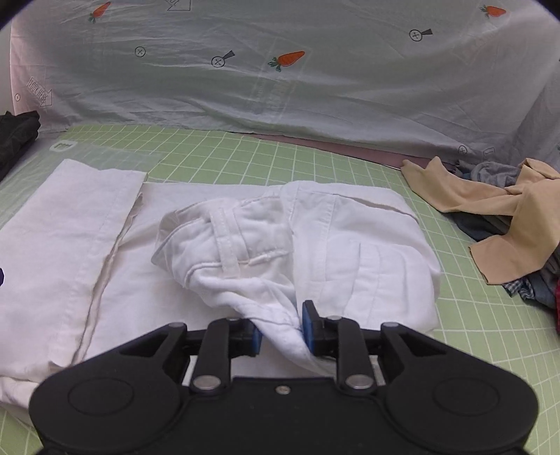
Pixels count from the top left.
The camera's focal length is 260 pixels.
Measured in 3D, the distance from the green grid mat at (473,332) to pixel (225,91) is 59.6 centimeters.
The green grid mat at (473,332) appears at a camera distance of 24.5 centimeters.
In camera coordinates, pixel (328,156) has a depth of 50.9 centimeters.
